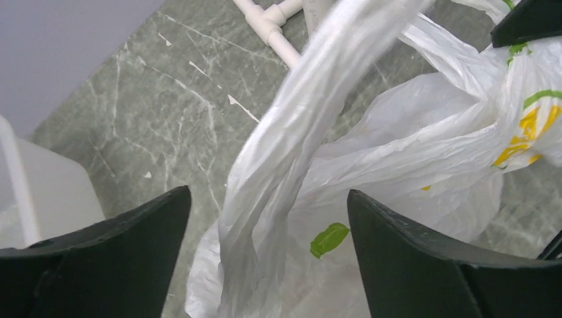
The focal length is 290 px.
### What's the lateral misalignment of the bag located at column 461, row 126 relative to the jaws? Tell me briefly.
Estimate: 4.9 inches to the right.

### So how far away from us is the bag in this picture? Tell me briefly.
That's 7.3 inches.

